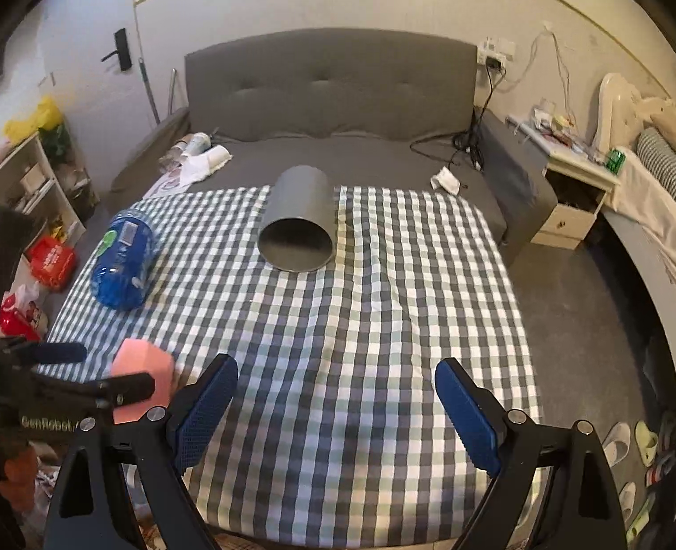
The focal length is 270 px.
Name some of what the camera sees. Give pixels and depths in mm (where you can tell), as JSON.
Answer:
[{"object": "table", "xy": [204, 280], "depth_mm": 269}, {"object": "bedside cabinet", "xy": [572, 193]}, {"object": "grey sofa", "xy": [332, 117], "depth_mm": 919}]

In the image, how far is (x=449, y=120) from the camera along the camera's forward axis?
86.6 centimetres

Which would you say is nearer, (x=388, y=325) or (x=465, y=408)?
(x=465, y=408)

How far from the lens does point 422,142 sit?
3.023ft

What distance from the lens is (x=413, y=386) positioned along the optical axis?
19.5 cm

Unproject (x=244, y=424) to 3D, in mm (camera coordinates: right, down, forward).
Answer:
(-72, 114, 178)

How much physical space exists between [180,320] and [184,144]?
985 mm

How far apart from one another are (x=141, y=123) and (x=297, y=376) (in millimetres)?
1613

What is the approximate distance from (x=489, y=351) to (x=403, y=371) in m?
0.085

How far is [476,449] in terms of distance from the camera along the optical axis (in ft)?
0.213

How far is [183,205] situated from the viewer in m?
0.360

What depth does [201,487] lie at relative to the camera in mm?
140

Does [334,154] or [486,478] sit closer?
[486,478]

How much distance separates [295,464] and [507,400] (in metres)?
0.178

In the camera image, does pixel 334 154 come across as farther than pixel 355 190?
Yes

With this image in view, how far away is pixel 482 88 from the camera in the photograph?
80.6cm

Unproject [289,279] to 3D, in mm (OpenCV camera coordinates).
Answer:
(-48, 4, 268)

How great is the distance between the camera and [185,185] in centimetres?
78.5
